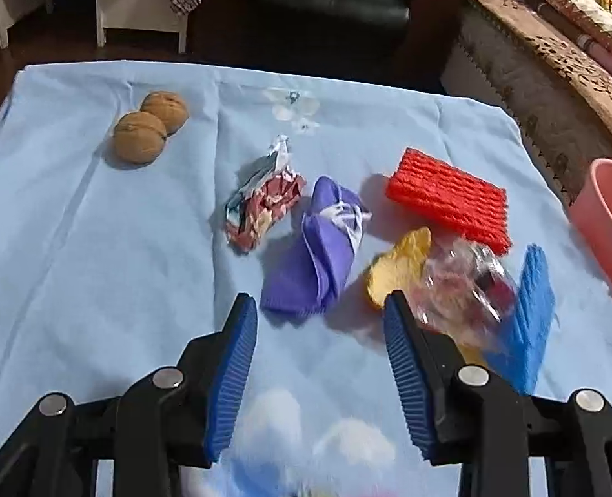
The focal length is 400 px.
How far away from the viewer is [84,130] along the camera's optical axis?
25.8cm

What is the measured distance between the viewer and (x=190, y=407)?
0.076m

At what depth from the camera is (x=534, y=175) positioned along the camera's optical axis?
13.30 inches

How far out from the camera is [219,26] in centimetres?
116.6

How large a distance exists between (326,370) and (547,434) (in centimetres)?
13.6

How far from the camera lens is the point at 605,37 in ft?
2.511

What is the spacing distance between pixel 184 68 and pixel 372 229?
0.696 feet

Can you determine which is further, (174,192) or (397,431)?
(174,192)

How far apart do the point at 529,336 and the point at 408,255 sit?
0.088 m

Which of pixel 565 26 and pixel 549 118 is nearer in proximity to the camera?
pixel 549 118

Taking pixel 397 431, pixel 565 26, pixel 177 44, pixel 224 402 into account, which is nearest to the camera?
pixel 224 402

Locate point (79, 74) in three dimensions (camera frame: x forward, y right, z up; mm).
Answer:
(276, -196, 142)

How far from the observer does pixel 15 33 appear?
1254 mm

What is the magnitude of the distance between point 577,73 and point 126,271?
94.0cm

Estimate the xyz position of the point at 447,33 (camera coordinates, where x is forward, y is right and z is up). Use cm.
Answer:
(115.9, 48.4, 72.7)

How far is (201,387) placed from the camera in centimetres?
7.9

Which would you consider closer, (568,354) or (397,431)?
(397,431)

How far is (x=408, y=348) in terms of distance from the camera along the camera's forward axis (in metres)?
0.094

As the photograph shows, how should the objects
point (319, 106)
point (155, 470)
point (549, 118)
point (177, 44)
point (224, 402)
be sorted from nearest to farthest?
point (155, 470) → point (224, 402) → point (319, 106) → point (549, 118) → point (177, 44)

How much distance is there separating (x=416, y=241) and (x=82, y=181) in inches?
8.62

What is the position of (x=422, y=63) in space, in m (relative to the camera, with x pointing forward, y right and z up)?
(1.251, 0.410, 0.645)

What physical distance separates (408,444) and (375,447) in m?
0.018

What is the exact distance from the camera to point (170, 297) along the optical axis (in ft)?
0.655
